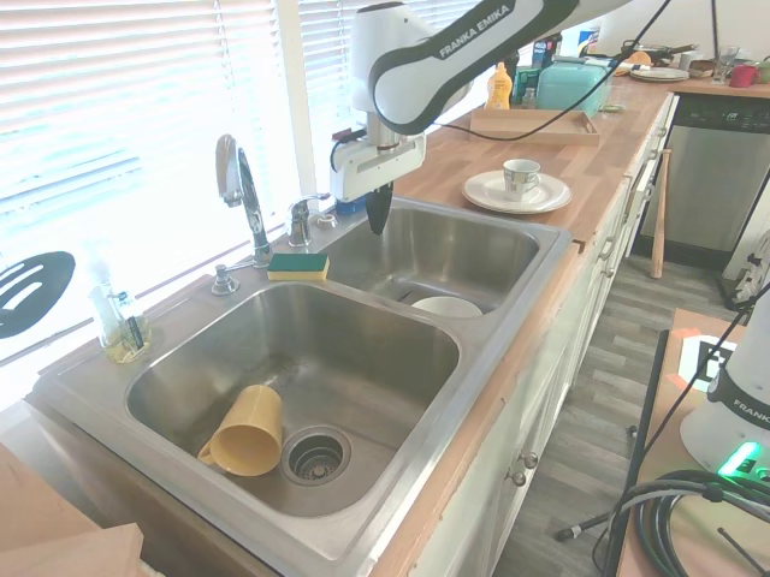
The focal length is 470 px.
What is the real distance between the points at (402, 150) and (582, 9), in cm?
34.4
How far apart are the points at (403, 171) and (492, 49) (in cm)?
30.8
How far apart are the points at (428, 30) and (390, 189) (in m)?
0.253
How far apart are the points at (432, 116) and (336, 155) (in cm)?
17.3
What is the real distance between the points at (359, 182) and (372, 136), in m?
0.069
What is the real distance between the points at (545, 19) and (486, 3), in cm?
6.2
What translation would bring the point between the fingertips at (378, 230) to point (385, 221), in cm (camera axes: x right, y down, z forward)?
1.3, -1.3, -1.3
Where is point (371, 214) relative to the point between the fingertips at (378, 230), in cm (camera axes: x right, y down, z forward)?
-1.2, -2.3, -2.8
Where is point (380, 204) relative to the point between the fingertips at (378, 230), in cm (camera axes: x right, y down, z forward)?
0.5, -3.7, -4.4
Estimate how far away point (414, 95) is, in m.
0.548
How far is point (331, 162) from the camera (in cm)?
68.8
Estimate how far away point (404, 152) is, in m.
0.780
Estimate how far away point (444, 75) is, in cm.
53.2
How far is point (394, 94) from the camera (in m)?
0.554
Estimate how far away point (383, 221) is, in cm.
82.4
